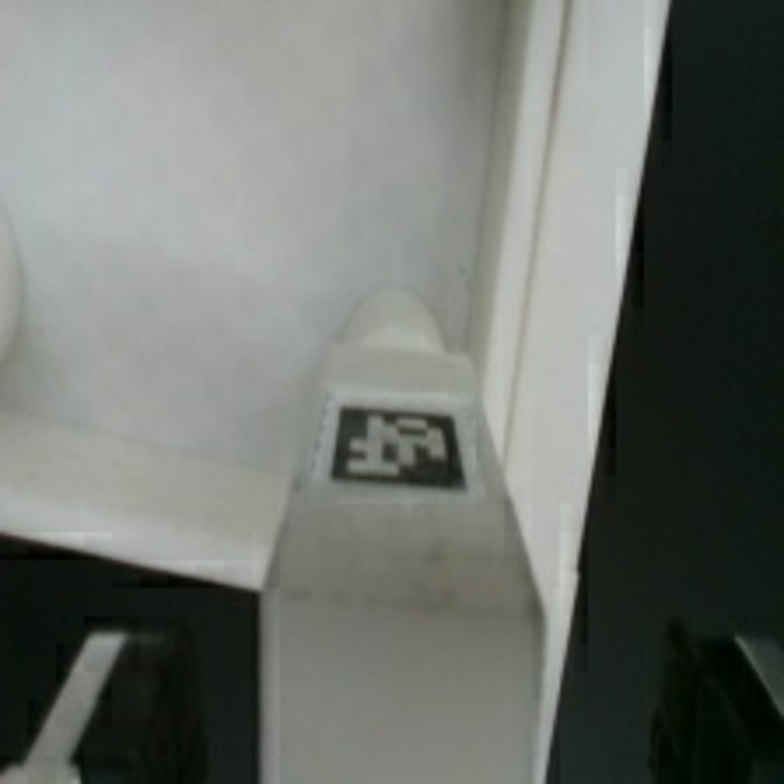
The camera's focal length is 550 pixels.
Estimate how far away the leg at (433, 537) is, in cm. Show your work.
Real size ≈ 3.1 cm
Endpoints: (278, 537), (519, 537)
Size in pixels = 519 − 278 = 241 px
Distance from the camera = focal length × real size ÷ size in pixels = 550 × 3.1 ÷ 241 = 7.1 cm
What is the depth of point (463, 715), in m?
0.07
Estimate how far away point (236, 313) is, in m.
0.15
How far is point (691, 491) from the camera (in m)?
0.17
